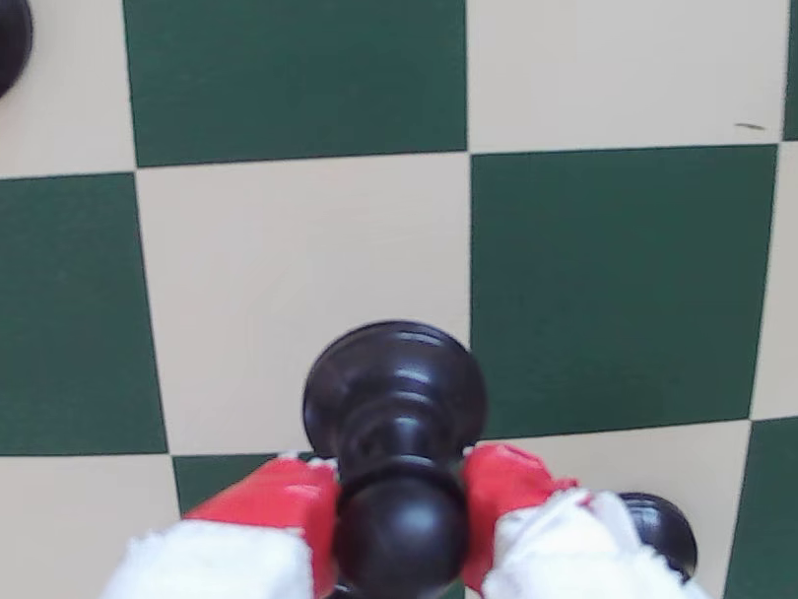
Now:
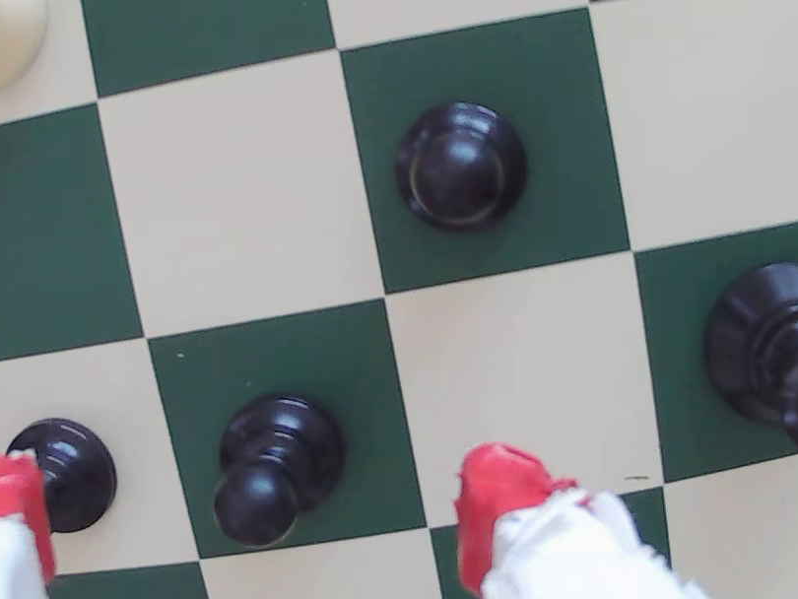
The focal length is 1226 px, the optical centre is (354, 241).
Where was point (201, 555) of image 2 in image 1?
[139, 162]
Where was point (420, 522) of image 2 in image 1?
[458, 143]
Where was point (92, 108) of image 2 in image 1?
out of view
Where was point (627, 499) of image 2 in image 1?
[731, 152]
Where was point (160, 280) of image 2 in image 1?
out of view
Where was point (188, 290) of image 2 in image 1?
out of view
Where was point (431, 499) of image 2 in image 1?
[478, 112]
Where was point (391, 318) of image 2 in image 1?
out of view
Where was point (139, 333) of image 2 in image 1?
out of view
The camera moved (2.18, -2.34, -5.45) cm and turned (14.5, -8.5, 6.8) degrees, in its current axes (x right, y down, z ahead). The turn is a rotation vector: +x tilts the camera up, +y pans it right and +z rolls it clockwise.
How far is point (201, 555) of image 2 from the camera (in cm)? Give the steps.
Same point in image 1: (139, 162)
Lens distortion: too large to triangulate
Depth ≈ 18.9 cm
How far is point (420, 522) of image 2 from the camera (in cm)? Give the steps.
Same point in image 1: (458, 143)
Lens distortion: too large to triangulate
Depth ≈ 18.5 cm
